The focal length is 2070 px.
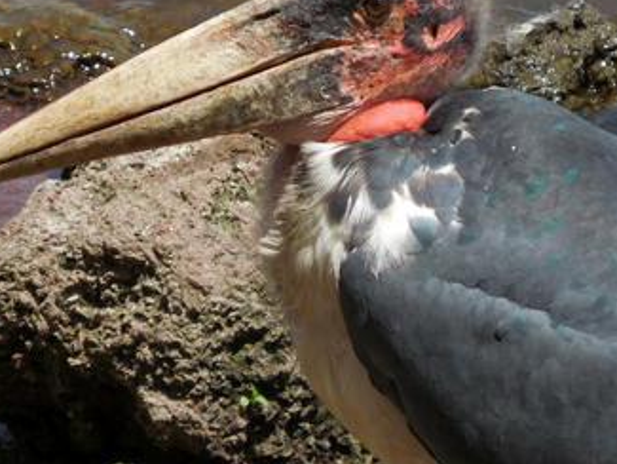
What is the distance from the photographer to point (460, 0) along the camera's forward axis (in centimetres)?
485

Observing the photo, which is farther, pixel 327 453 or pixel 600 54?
pixel 600 54

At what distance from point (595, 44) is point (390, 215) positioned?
478cm

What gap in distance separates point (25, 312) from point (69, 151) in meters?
1.00

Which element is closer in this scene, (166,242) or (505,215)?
(505,215)

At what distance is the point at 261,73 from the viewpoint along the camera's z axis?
4770 mm

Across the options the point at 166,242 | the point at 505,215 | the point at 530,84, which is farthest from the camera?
the point at 530,84

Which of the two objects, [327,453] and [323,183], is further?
[327,453]

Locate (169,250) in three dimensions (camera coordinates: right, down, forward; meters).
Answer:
(-0.37, 0.05, 5.53)

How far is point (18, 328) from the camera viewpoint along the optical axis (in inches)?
224

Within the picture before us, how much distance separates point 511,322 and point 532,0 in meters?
5.90

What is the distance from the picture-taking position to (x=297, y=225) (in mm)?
4696

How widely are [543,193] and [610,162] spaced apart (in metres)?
0.20

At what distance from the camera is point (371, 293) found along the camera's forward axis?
439 centimetres

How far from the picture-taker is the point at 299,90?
4757 mm

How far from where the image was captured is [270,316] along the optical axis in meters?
5.59

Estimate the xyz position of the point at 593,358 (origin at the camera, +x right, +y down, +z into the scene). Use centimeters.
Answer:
(57, 25, 416)

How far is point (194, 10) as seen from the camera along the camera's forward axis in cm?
1003

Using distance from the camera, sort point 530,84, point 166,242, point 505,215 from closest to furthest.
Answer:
point 505,215 → point 166,242 → point 530,84

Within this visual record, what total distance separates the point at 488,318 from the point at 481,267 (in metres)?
0.12

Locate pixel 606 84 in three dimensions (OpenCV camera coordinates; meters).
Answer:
(1.30, -0.64, 9.04)

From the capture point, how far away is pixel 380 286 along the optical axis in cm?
438

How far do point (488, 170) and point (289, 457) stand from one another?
1.50 metres
